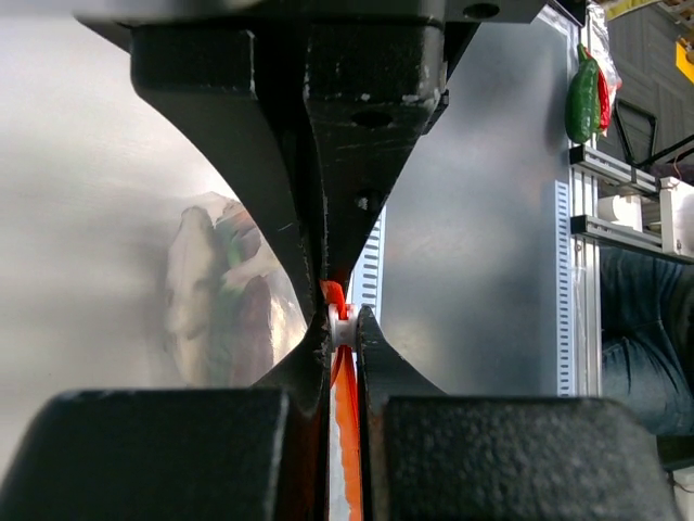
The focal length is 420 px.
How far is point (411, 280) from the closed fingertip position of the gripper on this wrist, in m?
0.372

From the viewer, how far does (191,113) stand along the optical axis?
0.077 metres

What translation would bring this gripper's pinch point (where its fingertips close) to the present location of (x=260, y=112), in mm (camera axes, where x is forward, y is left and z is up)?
(-74, 14, 43)

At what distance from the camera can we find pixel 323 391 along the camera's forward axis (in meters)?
0.080

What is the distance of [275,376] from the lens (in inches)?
3.46

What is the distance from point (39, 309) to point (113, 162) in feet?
0.434

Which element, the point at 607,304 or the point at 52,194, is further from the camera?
the point at 607,304

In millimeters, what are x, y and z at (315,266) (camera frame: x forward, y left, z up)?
(130, 10, -3)

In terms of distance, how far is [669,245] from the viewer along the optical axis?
784 mm

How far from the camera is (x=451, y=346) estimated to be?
535 mm

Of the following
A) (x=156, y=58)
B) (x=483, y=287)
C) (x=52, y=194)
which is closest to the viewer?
(x=156, y=58)

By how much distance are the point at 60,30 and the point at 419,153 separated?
38.3 centimetres

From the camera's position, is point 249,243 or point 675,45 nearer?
point 249,243

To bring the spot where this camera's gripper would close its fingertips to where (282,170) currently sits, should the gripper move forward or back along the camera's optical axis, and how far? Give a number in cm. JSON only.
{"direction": "back", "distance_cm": 5.6}

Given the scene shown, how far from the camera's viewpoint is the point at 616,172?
0.745 meters

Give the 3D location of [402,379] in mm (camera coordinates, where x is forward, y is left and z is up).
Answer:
(85, -11, -25)

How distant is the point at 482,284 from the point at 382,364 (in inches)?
20.15

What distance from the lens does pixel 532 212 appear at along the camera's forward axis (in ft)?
2.126

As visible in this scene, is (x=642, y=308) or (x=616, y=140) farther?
(x=616, y=140)

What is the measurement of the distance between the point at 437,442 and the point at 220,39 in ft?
0.218

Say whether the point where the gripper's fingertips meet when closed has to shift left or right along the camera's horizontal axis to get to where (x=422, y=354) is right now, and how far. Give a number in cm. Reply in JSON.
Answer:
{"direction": "right", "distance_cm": 9.2}

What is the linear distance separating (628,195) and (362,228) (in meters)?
0.868

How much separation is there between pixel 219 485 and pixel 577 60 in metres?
0.921

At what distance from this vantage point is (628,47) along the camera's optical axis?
2.468 metres

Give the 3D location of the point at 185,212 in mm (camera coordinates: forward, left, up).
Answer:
(385, 147, 40)

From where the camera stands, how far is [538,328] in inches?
24.67

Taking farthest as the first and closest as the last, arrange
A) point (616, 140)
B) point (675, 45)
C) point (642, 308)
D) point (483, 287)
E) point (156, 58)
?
1. point (675, 45)
2. point (616, 140)
3. point (642, 308)
4. point (483, 287)
5. point (156, 58)
